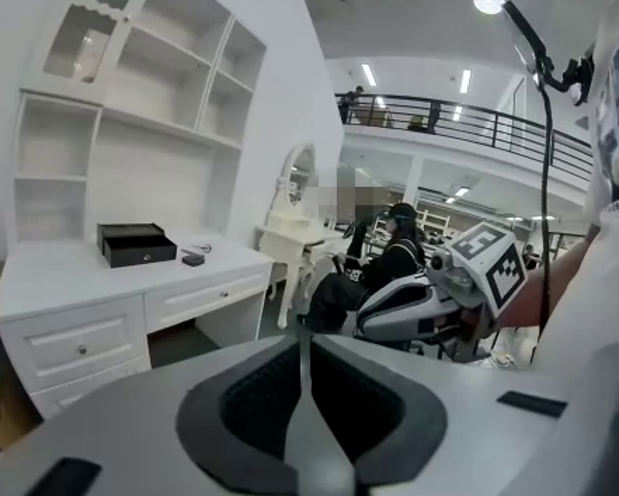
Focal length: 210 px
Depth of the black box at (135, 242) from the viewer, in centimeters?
65.7 centimeters
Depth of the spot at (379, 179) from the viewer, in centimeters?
455.4 centimeters
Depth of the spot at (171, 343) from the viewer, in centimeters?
123.8 centimeters
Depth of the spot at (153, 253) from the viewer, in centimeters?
63.2 centimeters
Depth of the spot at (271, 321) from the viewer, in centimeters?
187.0 centimeters
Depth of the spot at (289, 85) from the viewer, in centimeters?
142.1 centimeters
